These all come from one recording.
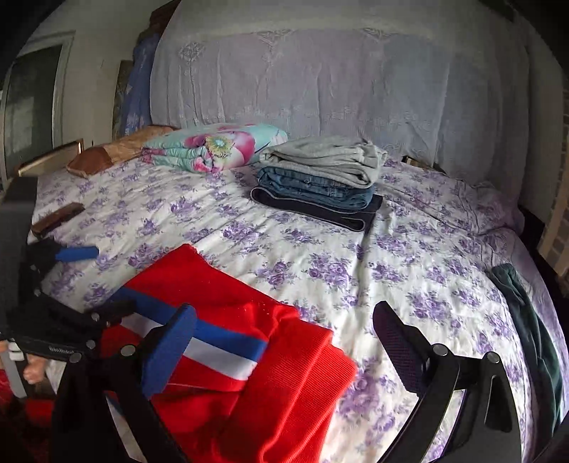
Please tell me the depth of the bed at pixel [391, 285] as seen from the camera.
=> around 280 mm
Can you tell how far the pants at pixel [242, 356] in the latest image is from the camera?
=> around 133 mm
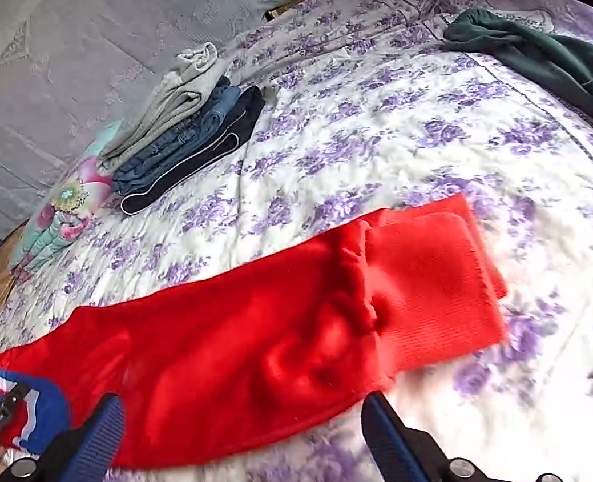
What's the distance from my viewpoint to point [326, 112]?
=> around 413 mm
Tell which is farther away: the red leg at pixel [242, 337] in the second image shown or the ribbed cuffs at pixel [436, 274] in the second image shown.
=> the red leg
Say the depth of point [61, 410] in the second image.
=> around 250 mm
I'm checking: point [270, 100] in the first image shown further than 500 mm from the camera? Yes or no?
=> yes
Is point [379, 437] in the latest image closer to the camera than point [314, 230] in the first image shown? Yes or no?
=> yes
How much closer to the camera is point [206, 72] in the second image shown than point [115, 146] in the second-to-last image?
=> 121 mm
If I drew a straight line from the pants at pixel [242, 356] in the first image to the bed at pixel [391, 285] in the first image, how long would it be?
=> around 233 mm
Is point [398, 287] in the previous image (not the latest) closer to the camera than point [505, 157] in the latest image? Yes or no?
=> no
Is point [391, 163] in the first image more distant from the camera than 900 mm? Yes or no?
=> no
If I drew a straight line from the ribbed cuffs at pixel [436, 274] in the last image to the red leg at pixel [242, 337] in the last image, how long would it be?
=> around 116 mm
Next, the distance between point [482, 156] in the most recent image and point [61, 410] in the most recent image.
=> around 417 mm
